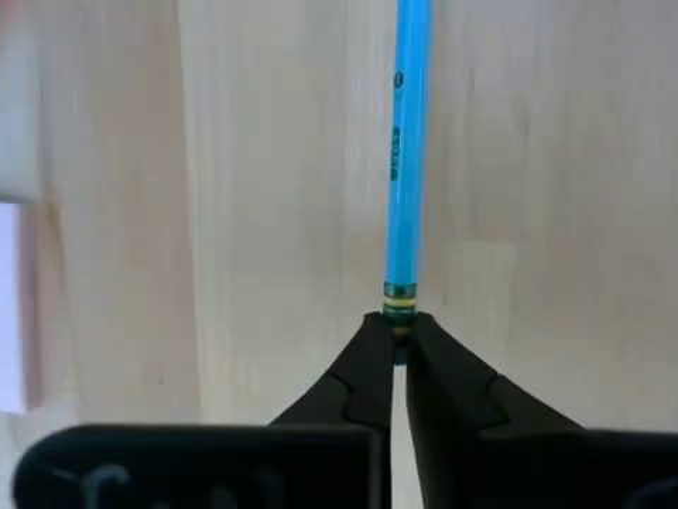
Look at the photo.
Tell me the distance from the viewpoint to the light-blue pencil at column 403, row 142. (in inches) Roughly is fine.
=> Maybe 4 in.
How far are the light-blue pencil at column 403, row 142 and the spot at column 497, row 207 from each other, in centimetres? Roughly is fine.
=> Approximately 3 cm.
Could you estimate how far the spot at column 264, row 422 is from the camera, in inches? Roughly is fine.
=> Approximately 6 in.
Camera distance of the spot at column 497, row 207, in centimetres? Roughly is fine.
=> Estimated at 12 cm.
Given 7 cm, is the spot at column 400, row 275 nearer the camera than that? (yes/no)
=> No
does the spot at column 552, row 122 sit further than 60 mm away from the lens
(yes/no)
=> Yes
